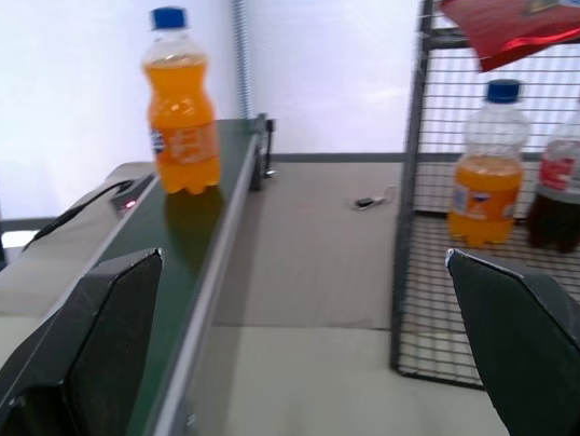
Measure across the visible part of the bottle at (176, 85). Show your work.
Physical size ≈ 14.8 cm
Edge pixels: (167, 26), (193, 193)
Size in pixels = √((193 − 167)² + (193 − 26)²) = 169 px
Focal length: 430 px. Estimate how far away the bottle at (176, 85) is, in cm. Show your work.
Distance from the camera = focal length × physical size / size in pixels = 430 × 14.8 / 169 = 37.7 cm
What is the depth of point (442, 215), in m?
0.499
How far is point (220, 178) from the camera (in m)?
0.454
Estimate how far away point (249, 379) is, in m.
0.308
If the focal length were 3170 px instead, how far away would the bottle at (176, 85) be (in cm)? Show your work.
Distance from the camera = focal length × physical size / size in pixels = 3170 × 14.8 / 169 = 277.6 cm
